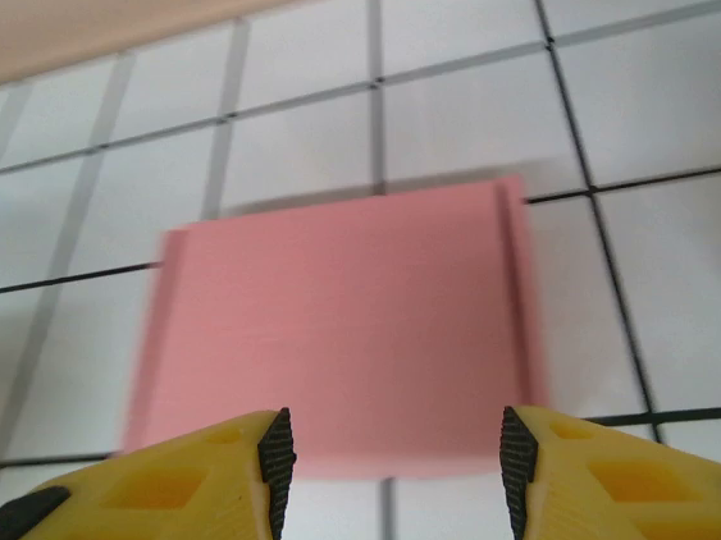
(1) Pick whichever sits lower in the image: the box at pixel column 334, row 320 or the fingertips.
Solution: The fingertips.
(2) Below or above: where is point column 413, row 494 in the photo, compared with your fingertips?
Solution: Below.
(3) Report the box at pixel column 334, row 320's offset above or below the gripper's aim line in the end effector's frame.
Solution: Down: 3.5 centimetres.
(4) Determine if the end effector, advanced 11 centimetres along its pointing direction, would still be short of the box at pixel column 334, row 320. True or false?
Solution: False.
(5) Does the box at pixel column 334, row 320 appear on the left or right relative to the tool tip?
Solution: left
